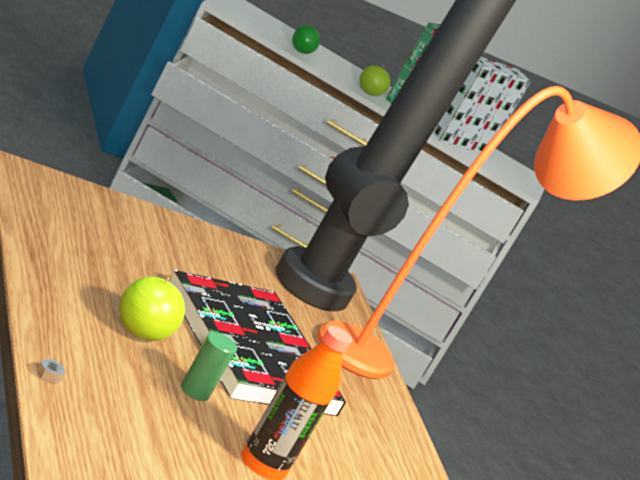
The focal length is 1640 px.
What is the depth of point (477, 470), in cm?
373.0
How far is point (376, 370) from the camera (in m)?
2.156
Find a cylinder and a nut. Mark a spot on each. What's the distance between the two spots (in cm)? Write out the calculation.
Cylinder: at (208, 366), depth ≈ 187.7 cm
Nut: at (51, 371), depth ≈ 176.9 cm
Offset across the image ≈ 16.2 cm
Depth offset = 187.7 - 176.9 = 10.8 cm
Total distance = sqrt(offset across the image^2 + depth offset^2) = sqrt(16.2^2 + 10.8^2) = 19.5 cm
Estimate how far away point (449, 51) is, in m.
2.145
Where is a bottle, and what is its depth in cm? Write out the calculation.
Location: (296, 407)
Edges: (258, 473), (342, 329)
Apparent span = sqrt((342 - 258)^2 + (473 - 329)^2) = 167 px
Physical span ≈ 19.0 cm
Distance = focal length * physical span / apparent span = 1640 * 19.0 / 167 = 186.6 cm
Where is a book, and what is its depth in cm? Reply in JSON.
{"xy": [251, 331], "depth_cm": 205.7}
